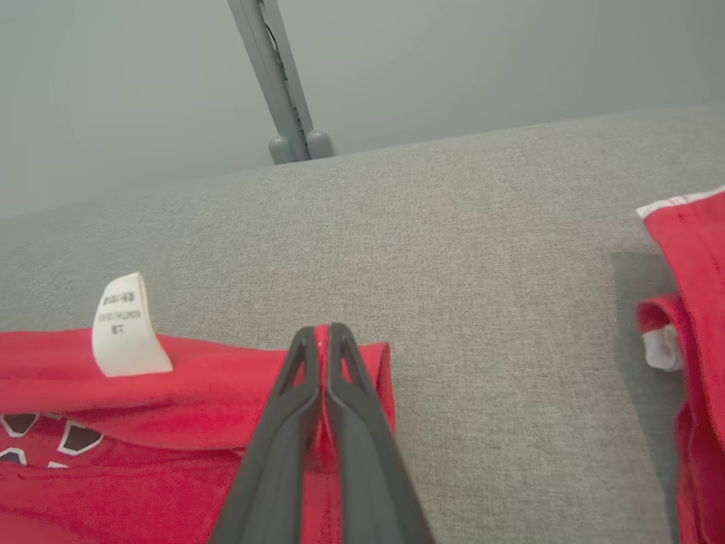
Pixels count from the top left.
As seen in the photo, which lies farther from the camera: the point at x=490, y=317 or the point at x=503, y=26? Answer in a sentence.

Comparing how far the point at x=490, y=317 and the point at x=503, y=26 are from the camera, the farther is the point at x=503, y=26.

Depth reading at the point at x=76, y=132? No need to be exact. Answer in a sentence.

Along the camera's viewing axis, the point at x=76, y=132 is 25 inches out.

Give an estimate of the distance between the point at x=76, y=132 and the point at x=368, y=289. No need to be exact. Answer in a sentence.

The straight-line distance between the point at x=76, y=132 and the point at x=368, y=289 is 29 inches.

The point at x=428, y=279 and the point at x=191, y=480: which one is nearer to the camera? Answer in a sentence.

Of the point at x=428, y=279 and the point at x=191, y=480, nearest the camera position is the point at x=191, y=480.

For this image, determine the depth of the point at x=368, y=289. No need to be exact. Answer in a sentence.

The image puts the point at x=368, y=289 at a depth of 8 inches.

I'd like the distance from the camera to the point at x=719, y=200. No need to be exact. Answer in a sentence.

The point at x=719, y=200 has a depth from the camera of 6 inches.

